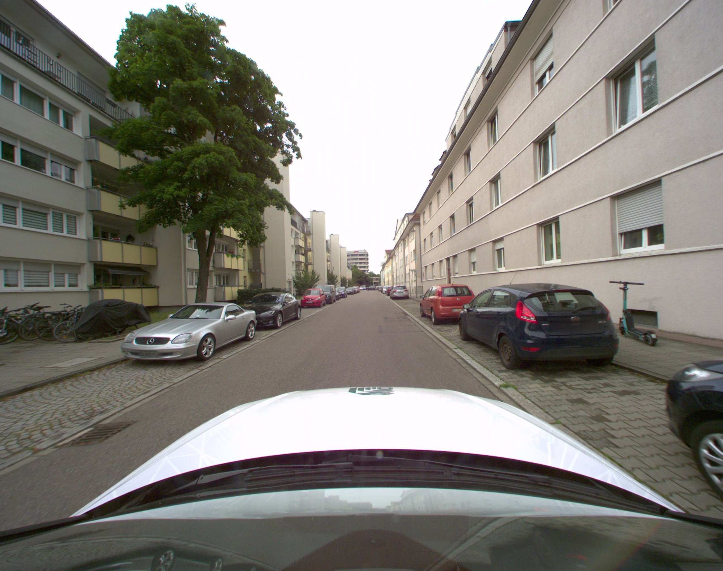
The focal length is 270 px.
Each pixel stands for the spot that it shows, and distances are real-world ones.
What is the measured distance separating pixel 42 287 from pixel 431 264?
27.6 m

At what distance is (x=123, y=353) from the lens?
602cm

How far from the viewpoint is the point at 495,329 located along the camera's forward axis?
5.06 metres

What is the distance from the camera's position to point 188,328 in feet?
21.3

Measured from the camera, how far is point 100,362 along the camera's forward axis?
6173 mm

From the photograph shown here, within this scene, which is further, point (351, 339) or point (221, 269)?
point (221, 269)

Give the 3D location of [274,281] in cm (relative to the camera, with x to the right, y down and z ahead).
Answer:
(-911, -45, 2868)

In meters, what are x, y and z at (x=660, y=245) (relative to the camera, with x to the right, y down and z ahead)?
(6.39, -0.84, 5.66)

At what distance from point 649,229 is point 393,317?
350 inches

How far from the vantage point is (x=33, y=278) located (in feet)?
43.0

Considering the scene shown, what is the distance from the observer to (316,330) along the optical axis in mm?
10033

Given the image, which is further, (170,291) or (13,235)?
(170,291)

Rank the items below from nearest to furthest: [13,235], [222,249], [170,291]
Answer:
[13,235], [170,291], [222,249]

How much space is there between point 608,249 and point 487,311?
4.27 meters

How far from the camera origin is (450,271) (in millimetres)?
20773

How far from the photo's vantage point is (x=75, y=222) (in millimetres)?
15163

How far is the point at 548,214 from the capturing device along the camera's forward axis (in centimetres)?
915

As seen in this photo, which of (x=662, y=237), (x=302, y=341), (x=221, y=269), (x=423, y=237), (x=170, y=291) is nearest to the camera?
(x=662, y=237)

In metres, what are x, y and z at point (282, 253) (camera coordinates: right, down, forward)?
(-8.28, -3.33, 28.66)

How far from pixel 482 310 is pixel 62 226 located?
21939mm

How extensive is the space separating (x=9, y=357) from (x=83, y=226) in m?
12.0

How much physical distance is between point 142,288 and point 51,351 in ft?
41.4

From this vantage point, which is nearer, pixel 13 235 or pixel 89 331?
pixel 89 331
